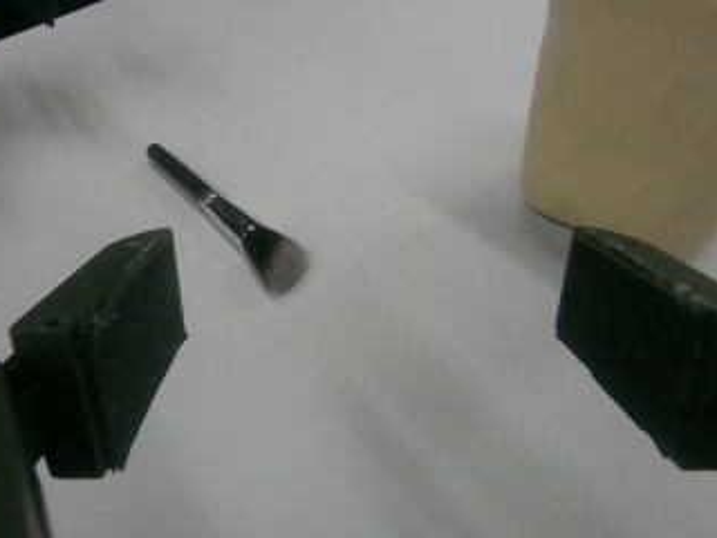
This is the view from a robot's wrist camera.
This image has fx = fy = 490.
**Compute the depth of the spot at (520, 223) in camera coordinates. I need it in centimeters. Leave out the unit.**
23.9

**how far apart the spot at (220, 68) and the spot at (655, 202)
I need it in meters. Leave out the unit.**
0.325

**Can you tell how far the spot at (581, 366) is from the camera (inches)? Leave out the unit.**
7.4

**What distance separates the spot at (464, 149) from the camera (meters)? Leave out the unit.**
0.283

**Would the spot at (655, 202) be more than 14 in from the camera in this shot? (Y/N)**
N.

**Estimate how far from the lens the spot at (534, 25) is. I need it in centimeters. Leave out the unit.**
36.5

